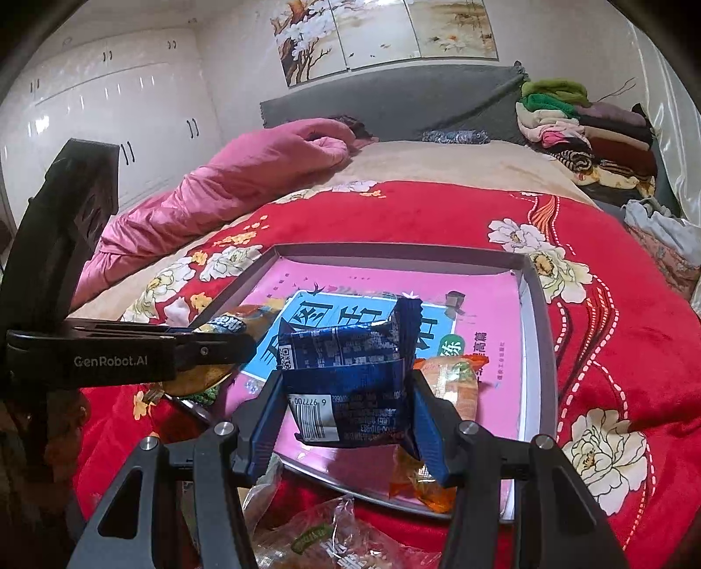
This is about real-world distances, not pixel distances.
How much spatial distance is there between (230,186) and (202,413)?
2.276 ft

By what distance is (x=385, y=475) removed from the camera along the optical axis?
0.417 feet

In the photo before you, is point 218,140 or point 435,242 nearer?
point 435,242

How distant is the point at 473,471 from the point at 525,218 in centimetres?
42.5

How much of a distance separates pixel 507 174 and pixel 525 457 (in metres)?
0.784

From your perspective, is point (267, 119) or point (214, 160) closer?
point (214, 160)

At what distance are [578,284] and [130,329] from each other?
0.387m

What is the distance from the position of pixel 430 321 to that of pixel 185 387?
0.611 feet

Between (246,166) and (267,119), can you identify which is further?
(267,119)

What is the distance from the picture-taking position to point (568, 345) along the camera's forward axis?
0.148 meters

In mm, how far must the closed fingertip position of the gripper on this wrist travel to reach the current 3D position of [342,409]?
31

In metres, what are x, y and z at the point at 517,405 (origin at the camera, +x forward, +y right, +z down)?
(0.139, 0.108, 0.064)

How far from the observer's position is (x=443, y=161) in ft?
2.644

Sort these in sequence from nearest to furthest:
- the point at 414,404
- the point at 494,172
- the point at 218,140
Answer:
the point at 414,404
the point at 494,172
the point at 218,140

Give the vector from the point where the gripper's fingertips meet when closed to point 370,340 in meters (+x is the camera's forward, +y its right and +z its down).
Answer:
(-0.030, 0.008, -0.024)

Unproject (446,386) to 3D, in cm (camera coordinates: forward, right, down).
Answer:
(13.7, 5.5, 4.4)

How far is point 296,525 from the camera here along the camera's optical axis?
89 mm

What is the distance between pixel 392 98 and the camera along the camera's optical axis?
58.68 inches

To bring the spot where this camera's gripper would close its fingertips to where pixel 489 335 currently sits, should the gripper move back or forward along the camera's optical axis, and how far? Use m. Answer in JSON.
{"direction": "forward", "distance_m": 0.059}

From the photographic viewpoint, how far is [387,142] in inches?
62.59

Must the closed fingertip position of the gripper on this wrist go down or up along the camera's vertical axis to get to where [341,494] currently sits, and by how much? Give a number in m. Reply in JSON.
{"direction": "down", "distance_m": 0.062}

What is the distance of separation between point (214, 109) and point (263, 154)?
253.6 centimetres

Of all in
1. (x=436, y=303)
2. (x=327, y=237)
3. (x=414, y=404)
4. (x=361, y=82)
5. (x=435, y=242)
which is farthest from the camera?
(x=361, y=82)

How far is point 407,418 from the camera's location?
9.6 centimetres

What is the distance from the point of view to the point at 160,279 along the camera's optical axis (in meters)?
0.374

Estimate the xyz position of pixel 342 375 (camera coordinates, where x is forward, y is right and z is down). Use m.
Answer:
(0.100, -0.002, 0.026)

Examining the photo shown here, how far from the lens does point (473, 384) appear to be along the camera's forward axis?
0.438 feet
